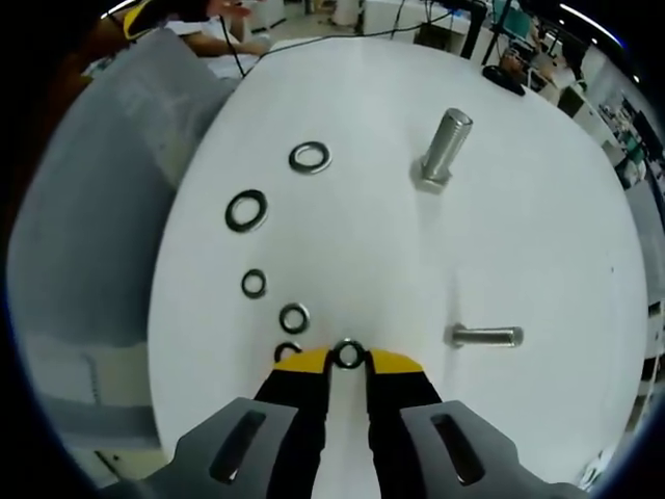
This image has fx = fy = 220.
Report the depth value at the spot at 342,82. Depth: 20.5 centimeters.
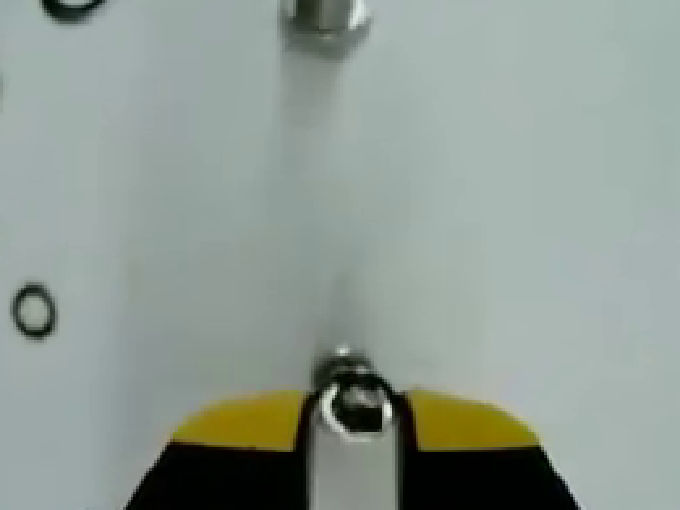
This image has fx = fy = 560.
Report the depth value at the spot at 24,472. Depth: 16.3 centimeters.
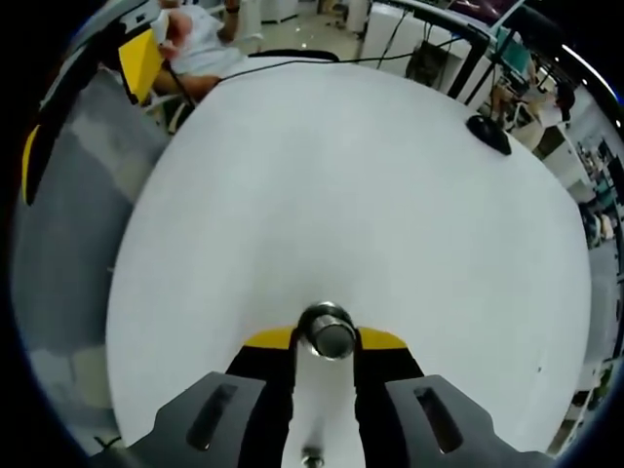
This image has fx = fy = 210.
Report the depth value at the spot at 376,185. Depth: 18.1 centimeters.
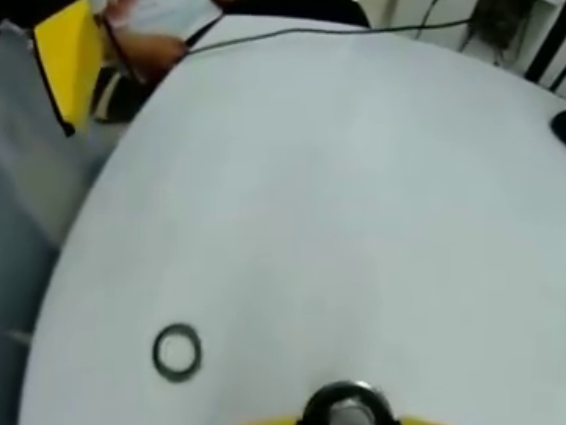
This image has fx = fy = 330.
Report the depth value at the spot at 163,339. Depth: 18.2 centimeters.
